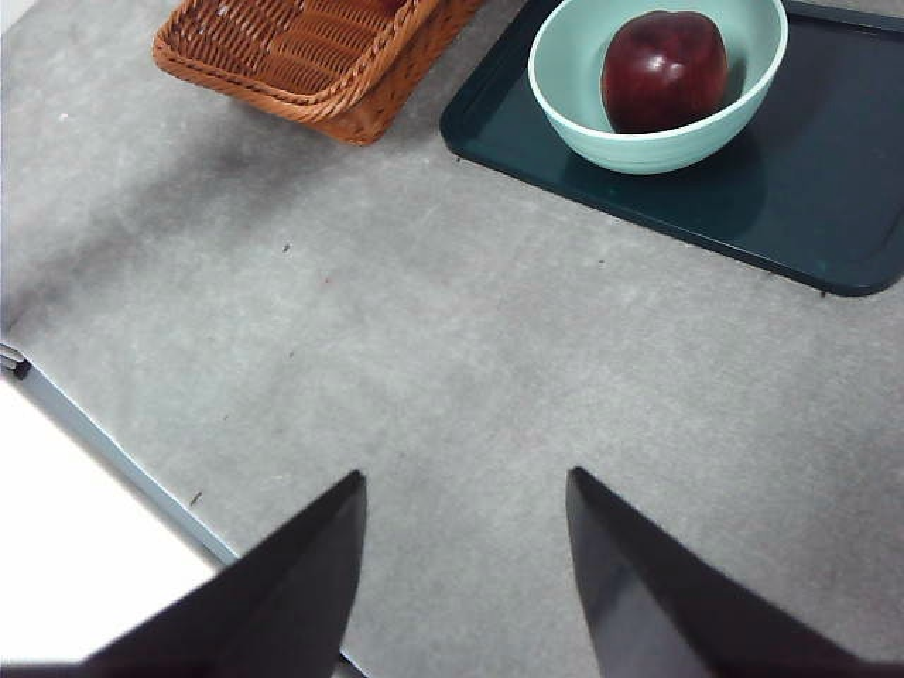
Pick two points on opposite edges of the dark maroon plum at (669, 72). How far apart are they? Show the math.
Real size ≈ 5.9 cm
Edge pixels: (602, 72), (726, 72)
Size in pixels = 726 - 602 = 124 px
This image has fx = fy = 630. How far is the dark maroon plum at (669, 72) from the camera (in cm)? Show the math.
Distance from the camera = focal length × real size / size in pixels = 630 × 5.9 / 124 = 30.0 cm
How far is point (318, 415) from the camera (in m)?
0.34
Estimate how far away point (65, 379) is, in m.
0.41
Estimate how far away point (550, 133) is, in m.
0.38
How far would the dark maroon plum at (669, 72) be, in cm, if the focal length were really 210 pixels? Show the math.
Distance from the camera = focal length × real size / size in pixels = 210 × 5.9 / 124 = 10.0 cm
